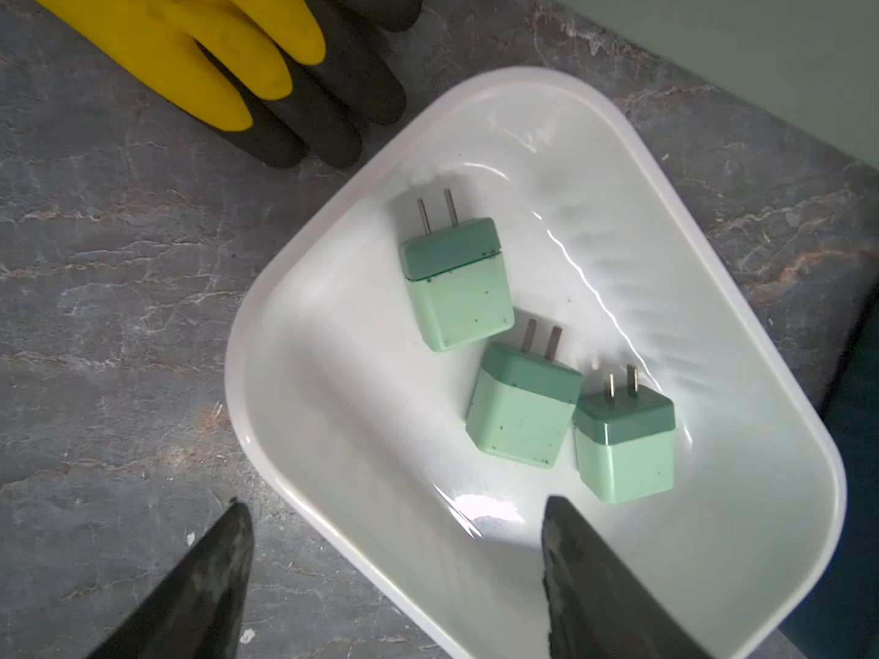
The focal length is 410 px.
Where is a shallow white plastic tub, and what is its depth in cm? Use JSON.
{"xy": [347, 405], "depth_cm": 19.7}
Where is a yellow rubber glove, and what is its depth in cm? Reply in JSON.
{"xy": [156, 7], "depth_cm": 14.8}
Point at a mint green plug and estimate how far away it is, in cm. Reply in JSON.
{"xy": [624, 422], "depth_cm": 19.2}
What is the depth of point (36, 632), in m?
0.197
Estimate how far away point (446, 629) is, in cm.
15.5
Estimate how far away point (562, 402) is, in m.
0.185
